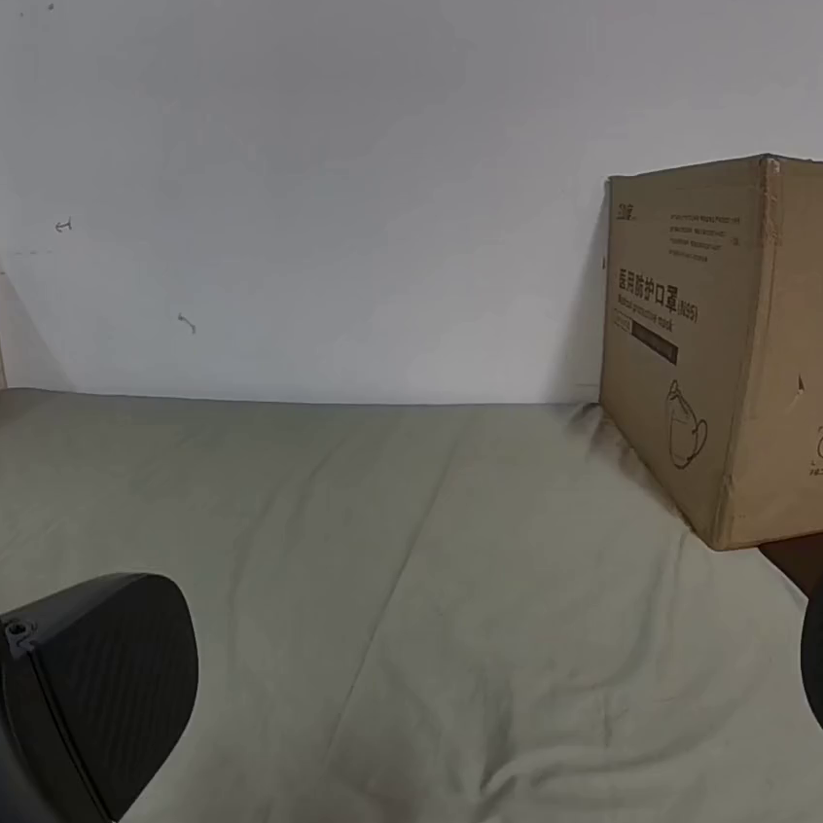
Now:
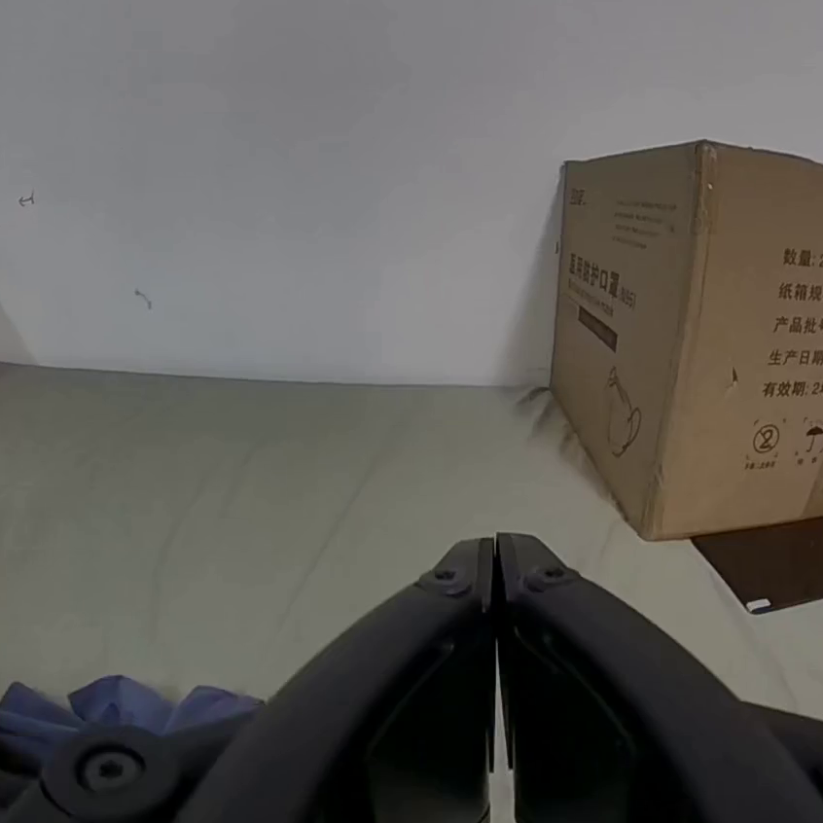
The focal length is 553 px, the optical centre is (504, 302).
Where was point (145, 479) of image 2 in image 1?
[204, 506]
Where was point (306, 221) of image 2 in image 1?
[353, 242]
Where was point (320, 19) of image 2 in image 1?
[361, 40]
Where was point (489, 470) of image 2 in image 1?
[553, 486]
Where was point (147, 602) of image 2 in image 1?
[221, 634]
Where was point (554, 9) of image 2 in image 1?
[592, 25]
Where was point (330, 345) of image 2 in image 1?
[379, 366]
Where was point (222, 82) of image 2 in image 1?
[263, 104]
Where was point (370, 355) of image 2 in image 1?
[419, 375]
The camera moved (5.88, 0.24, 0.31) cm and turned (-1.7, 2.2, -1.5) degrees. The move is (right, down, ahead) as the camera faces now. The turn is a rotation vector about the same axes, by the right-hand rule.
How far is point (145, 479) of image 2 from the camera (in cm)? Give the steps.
Match in image 1: (204, 506)
Lens distortion: too large to triangulate
Depth by eye ≈ 65.7 cm
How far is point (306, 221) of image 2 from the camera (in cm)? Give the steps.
Match in image 1: (353, 242)
Lens distortion: too large to triangulate
Depth by eye ≈ 108.8 cm
